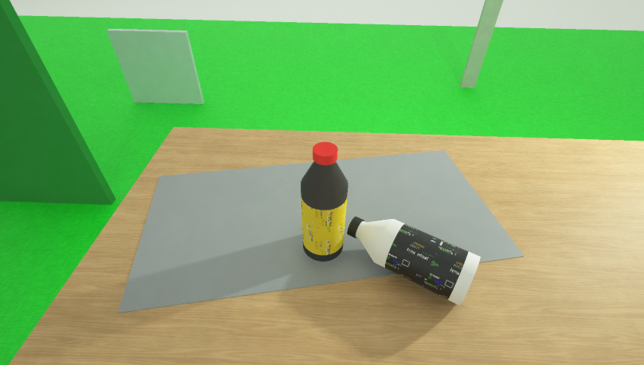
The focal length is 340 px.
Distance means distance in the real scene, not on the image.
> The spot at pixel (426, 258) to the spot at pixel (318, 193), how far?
16.0cm
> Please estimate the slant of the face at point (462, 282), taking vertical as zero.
41 deg
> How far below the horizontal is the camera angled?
41 deg
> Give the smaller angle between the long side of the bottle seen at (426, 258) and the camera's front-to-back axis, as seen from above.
58 deg
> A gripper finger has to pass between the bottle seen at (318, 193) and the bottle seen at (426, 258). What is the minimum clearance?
0.4cm
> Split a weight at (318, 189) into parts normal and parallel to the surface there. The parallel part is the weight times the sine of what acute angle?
63 deg
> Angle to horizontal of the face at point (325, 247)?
90 deg
